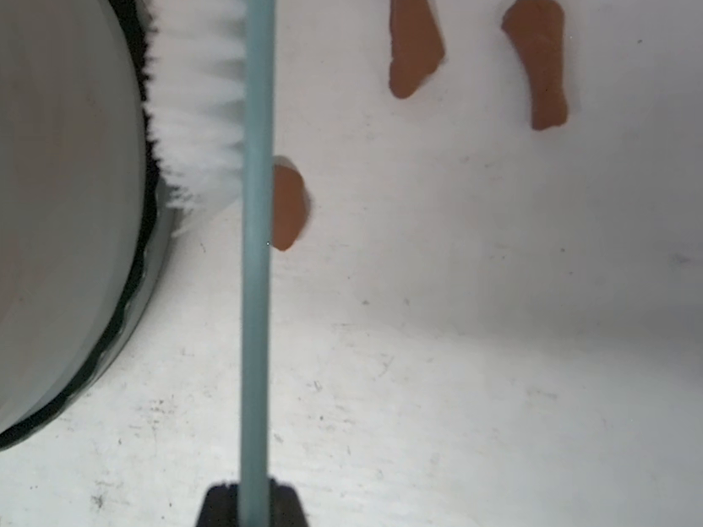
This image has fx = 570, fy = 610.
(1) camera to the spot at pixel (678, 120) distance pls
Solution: Approx. 185 millimetres.
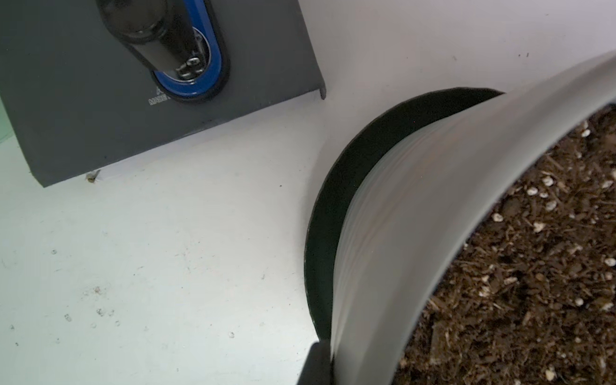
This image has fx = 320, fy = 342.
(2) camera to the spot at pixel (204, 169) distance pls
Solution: Approx. 233 millimetres.
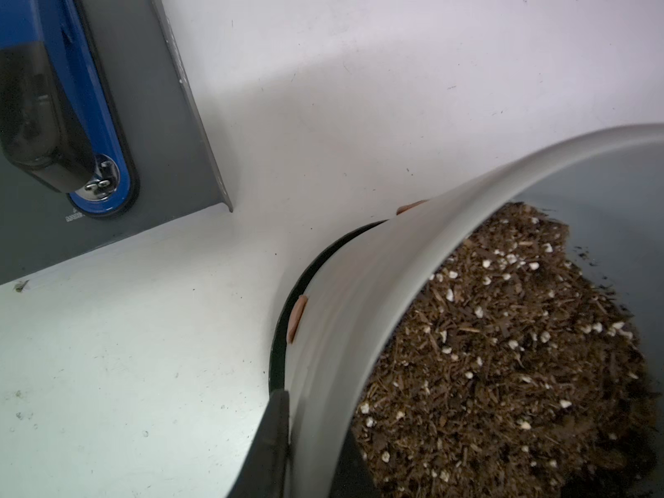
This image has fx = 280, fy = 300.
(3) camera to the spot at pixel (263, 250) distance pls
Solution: Approx. 224 millimetres.
